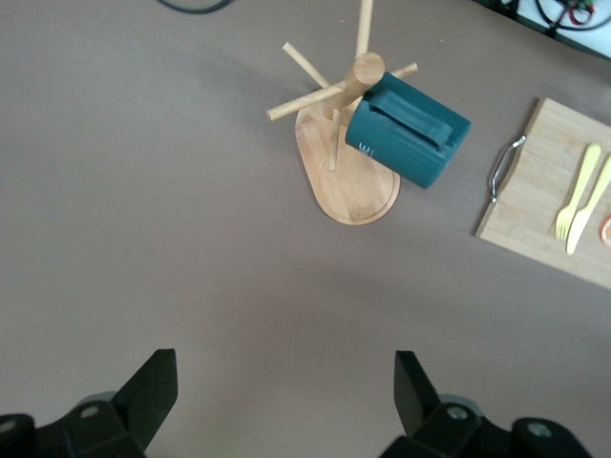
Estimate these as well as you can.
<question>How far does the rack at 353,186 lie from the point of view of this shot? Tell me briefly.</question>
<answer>The depth of the rack at 353,186 is 0.585 metres.</answer>
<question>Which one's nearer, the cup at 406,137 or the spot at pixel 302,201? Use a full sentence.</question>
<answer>Of the cup at 406,137 and the spot at pixel 302,201, the lower depth value goes to the cup at 406,137.</answer>
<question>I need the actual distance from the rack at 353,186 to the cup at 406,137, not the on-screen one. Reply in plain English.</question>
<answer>Straight-line distance, the rack at 353,186 to the cup at 406,137: 0.259 metres.</answer>
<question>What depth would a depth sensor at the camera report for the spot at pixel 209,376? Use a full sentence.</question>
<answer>Measured from the camera, the spot at pixel 209,376 is 0.649 metres away.</answer>
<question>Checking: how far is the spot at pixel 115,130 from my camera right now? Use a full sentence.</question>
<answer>Measured from the camera, the spot at pixel 115,130 is 0.555 metres away.</answer>
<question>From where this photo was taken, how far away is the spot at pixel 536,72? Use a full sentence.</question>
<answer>The photo places the spot at pixel 536,72 at a depth of 0.576 metres.</answer>
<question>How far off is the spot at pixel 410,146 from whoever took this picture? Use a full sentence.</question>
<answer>Measured from the camera, the spot at pixel 410,146 is 0.331 metres away.</answer>
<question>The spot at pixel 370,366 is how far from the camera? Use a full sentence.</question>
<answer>Seen from the camera, the spot at pixel 370,366 lies at a depth of 0.665 metres.</answer>
